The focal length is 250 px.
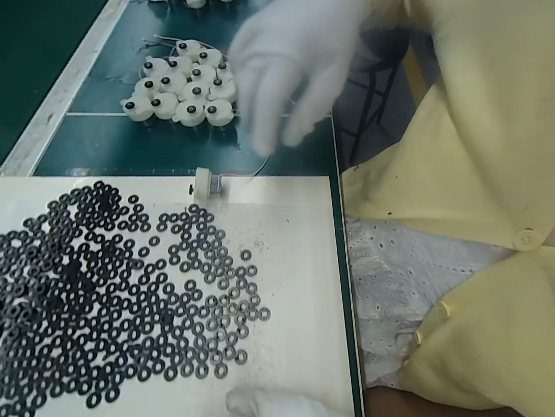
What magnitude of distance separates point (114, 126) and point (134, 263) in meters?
0.195

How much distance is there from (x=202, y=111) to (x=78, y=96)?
0.625 ft

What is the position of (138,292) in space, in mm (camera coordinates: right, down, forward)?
(-125, 75, 223)

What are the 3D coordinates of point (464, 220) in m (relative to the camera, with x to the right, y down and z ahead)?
(0.134, 0.008, 0.177)

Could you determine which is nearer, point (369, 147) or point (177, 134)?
point (177, 134)

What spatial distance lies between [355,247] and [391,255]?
39mm

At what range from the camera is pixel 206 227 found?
0.823 ft

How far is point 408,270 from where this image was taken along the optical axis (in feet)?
0.778

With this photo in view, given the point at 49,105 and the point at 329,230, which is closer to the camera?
the point at 329,230

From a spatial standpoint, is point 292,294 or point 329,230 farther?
point 329,230

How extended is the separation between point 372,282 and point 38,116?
0.472 m

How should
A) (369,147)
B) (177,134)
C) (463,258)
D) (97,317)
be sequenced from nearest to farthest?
1. (463,258)
2. (97,317)
3. (177,134)
4. (369,147)

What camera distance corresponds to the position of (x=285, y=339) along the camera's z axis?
0.205 metres

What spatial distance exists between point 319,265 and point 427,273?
0.306 ft

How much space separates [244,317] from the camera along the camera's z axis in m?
0.213

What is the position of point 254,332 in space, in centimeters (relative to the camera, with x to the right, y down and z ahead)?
(-1.9, 10.4, 20.8)

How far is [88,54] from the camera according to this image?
375mm

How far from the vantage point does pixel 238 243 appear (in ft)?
0.800

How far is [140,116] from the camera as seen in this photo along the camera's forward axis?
294 millimetres

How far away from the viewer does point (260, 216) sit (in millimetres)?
256

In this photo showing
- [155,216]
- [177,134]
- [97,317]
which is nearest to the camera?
[97,317]

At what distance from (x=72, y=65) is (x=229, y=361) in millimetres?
454

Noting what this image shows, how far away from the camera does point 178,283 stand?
0.227 metres
